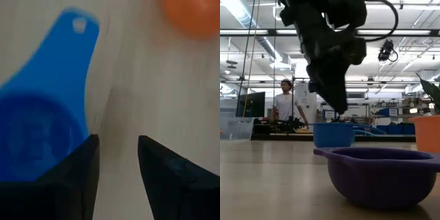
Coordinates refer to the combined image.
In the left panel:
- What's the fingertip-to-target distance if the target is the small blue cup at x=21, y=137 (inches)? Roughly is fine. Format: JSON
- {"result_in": 3}
